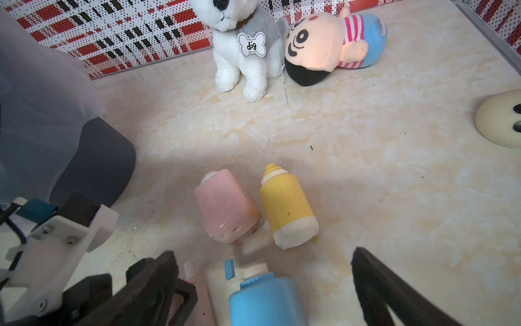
Looking at the image, is the pink casing at x=228, y=211 situated on the gripper's left or right?
left
How much does the wrist need to advance for the fingertips to be even with the pink casing at x=228, y=211?
approximately 9.7 centimetres
